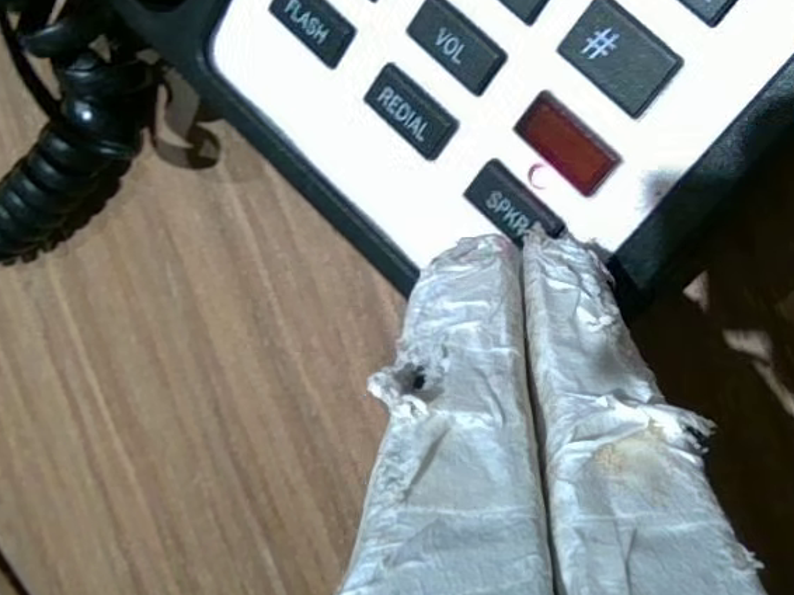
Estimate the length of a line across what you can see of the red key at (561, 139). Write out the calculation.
Physical size ≈ 1.5 cm
Endpoints: (528, 108), (605, 180)
Size in pixels = √((605 - 528)² + (180 - 108)²) = 105 px
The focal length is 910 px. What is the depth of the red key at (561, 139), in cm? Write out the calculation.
Depth = focal length · physical size / size in pixels = 910 · 1.5 / 105 = 13.0 cm
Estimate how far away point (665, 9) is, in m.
0.120
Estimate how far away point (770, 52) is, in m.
0.116
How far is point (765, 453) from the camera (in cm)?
16.4
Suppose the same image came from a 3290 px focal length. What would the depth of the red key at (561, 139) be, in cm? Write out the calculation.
Depth = focal length · physical size / size in pixels = 3290 · 1.5 / 105 = 47.0 cm
